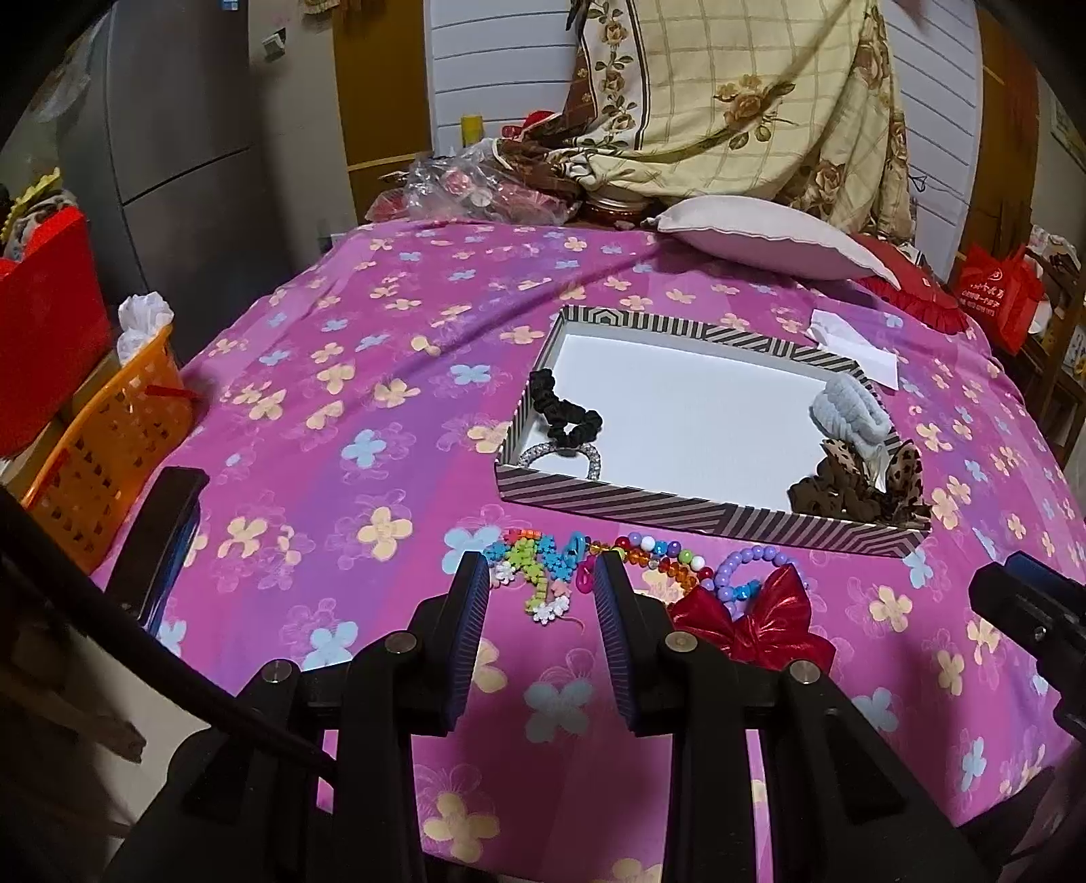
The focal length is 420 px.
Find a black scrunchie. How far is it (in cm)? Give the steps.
Pixel: (560, 412)
Edge pixels: (528, 384), (591, 442)
Span in the image = √((591 − 528)² + (442 − 384)²) = 86 px
Real span ≈ 6.4 cm
Distance from the camera = focal length × real span / span in the image = 420 × 6.4 / 86 = 31.3 cm
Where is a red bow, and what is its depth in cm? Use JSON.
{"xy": [771, 636], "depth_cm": 18.8}
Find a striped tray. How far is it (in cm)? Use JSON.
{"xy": [518, 485], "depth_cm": 26.9}
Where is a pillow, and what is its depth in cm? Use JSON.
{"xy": [748, 231], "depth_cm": 48.6}
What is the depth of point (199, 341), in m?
0.86
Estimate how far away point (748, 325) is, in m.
0.47
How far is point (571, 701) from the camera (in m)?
0.19
